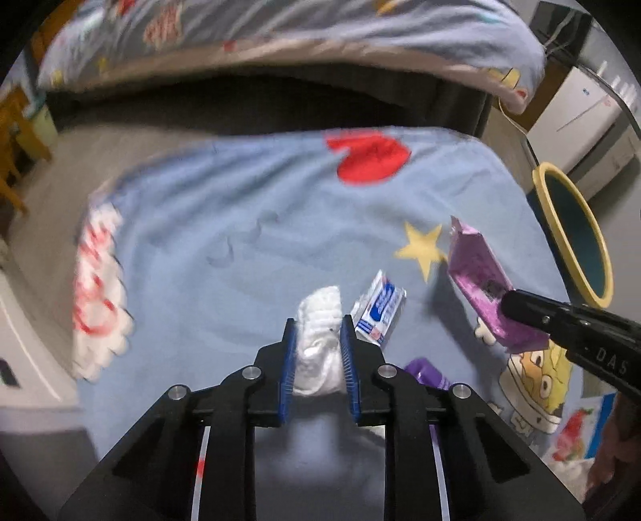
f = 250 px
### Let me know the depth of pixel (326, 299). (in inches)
5.5

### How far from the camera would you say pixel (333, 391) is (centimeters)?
12.0

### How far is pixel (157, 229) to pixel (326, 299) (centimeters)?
14.3

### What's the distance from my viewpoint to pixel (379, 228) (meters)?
0.193

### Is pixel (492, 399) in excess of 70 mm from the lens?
yes

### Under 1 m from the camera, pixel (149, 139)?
yes

